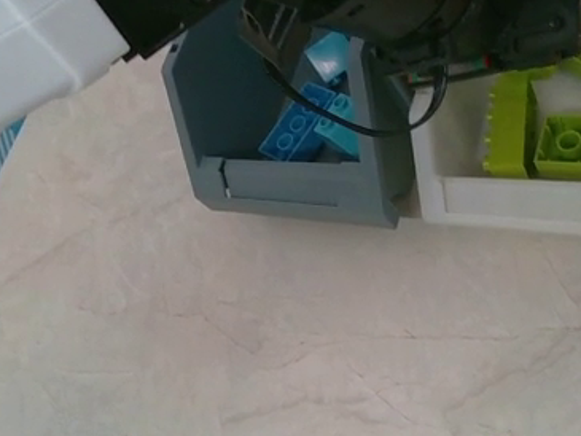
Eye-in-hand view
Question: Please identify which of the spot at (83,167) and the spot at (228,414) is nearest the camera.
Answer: The spot at (228,414)

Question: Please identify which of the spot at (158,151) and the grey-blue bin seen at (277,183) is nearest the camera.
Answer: The grey-blue bin seen at (277,183)

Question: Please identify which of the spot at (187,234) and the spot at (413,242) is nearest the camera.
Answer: The spot at (413,242)

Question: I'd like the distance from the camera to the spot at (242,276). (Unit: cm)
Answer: Approx. 45.9 cm

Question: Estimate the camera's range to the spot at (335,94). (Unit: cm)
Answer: Approx. 45.1 cm

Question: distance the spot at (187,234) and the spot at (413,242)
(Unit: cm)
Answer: Approx. 19.5 cm

